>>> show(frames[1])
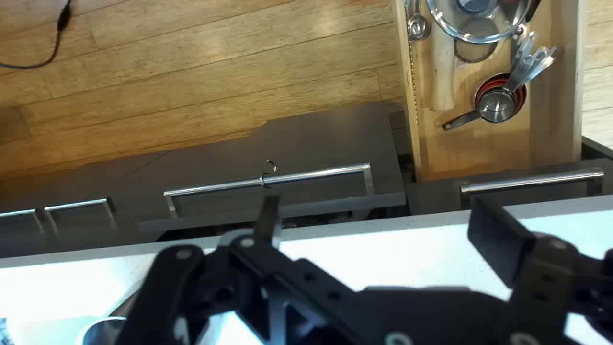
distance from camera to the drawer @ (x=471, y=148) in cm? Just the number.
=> 68.0
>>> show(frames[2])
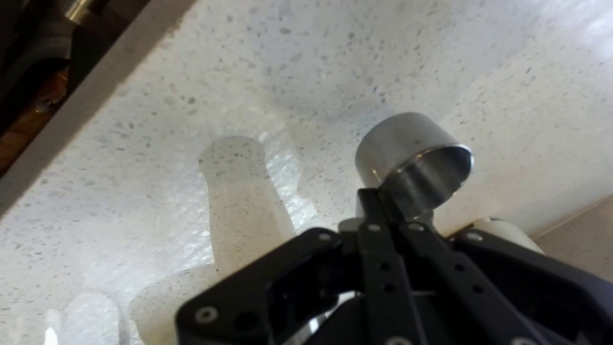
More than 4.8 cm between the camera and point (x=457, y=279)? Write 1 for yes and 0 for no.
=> 1
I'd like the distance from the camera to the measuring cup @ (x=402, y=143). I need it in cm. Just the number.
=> 15.7
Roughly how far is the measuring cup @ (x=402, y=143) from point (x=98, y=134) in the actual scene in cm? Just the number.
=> 12.8
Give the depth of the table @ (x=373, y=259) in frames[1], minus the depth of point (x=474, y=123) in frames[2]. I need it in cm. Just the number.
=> 23.1
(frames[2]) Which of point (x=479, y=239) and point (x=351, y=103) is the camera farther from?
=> point (x=351, y=103)
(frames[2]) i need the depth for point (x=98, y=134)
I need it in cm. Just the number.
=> 14.2
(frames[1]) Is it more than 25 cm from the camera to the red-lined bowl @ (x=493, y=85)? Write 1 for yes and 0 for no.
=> 1
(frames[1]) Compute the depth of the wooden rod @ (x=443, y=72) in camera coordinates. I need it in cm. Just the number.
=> 62.9
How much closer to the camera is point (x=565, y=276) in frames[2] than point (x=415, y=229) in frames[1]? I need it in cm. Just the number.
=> 33.1
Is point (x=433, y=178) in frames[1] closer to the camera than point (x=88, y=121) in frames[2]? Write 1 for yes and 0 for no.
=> 0
